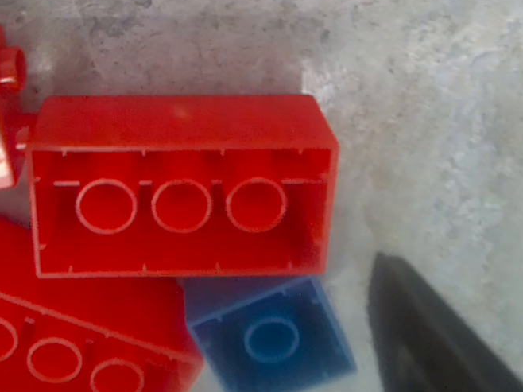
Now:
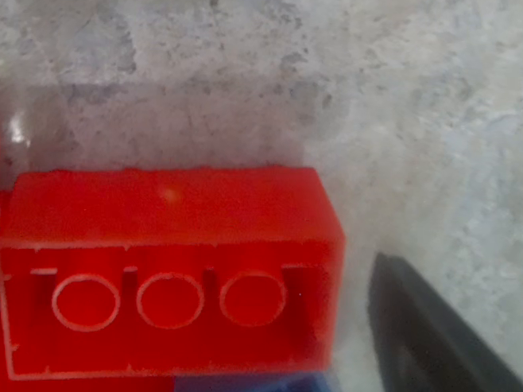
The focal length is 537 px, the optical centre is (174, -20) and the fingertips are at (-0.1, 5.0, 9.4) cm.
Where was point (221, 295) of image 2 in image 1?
[227, 201]
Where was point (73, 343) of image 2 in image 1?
[94, 244]
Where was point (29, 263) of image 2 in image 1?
[56, 169]
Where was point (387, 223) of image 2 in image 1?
[380, 155]
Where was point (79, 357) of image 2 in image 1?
[100, 257]
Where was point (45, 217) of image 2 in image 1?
[71, 127]
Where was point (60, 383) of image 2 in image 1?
[82, 282]
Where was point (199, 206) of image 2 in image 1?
[208, 120]
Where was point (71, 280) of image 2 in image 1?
[93, 184]
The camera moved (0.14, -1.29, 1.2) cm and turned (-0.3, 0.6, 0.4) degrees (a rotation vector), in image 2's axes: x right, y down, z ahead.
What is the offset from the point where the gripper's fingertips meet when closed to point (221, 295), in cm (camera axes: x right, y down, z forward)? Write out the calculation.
Match in image 1: (227, 201)
Lens distortion: small
With the camera's turn undone = (227, 201) rotated by (0.3, -0.6, -0.4) degrees = (223, 197)
Disparity in y = 197 - 295 = -98 px
Pixels from centre = 197 - (-20) = 217 px
Depth = (focal length · move down - pixels from centre · move ahead) / disparity = (537 · (-1.29) - 217 · 1.2) / (-98) = (-692.73 - 260.4) / (-98) = -953.13 / (-98) = 9.7 cm
Right of the camera ≈ 0.9 cm
Down from the camera ≈ 5.3 cm
From the fingertips = (right, down, depth) - fingertips = (0.9, 5.3, 9.7) - (-0.1, 5.0, 9.4) = (1.0, 0.3, 0.3) cm
Between the fingers? yes
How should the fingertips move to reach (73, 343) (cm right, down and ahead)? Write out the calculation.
Match in image 1: (94, 244)
Lens distortion: small
With the camera's turn undone = (94, 244) rotated by (0.3, -0.6, -0.4) degrees = (90, 242)
Disparity in y = 242 - 343 = -101 px
Pixels from centre = 242 - (-20) = 262 px
Depth = (focal length · move down - pixels from centre · move ahead) / disparity = (537 · (-1.29) - 262 · 1.2) / (-101) = (-692.73 - 314.4) / (-101) = -1007.13 / (-101) = 10.0 cm
Right of the camera ≈ -1.9 cm
Down from the camera ≈ 6.3 cm
From the fingertips = (right, down, depth) - fingertips = (-1.9, 6.3, 10.0) - (-0.1, 5.0, 9.4) = (-1.8, 1.3, 0.6) cm
Between the fingers? maybe
